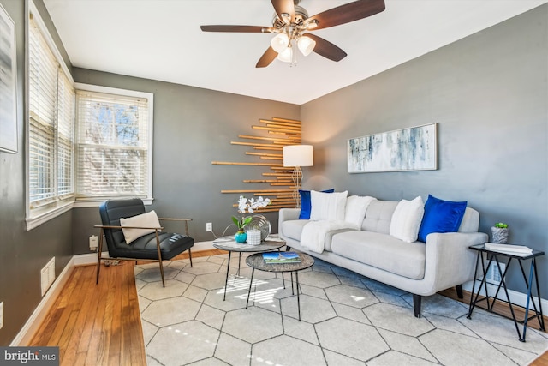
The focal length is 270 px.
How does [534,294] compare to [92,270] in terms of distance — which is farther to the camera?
[92,270]

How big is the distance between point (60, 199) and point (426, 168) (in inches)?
150

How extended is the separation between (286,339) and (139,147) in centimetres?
312

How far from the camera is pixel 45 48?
231 cm

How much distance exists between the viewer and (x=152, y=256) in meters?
2.76

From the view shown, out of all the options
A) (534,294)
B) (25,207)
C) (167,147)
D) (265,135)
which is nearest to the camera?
(25,207)

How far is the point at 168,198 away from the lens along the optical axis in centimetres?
389

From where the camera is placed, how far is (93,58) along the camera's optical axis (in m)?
3.15

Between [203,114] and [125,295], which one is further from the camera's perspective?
[203,114]

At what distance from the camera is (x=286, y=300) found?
2379 millimetres

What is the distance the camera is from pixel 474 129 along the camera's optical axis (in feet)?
8.52

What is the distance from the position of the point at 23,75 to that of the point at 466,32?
3.60 meters

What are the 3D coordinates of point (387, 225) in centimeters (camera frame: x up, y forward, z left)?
(-46, 293, -122)

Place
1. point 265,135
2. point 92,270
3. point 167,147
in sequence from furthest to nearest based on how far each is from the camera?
point 265,135
point 167,147
point 92,270

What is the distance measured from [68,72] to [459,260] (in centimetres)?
427

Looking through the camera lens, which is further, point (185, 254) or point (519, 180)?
point (185, 254)

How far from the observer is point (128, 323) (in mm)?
2016

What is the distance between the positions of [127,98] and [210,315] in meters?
3.04

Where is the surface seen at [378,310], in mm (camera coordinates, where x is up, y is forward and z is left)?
(-1032, 2215, -849)

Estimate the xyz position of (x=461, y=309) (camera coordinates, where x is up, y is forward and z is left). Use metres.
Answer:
(-1.05, 2.28, -1.56)

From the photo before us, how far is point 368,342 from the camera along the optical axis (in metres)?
1.78

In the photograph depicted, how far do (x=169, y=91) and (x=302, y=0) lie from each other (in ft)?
8.16

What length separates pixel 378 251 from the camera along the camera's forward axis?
7.80 ft
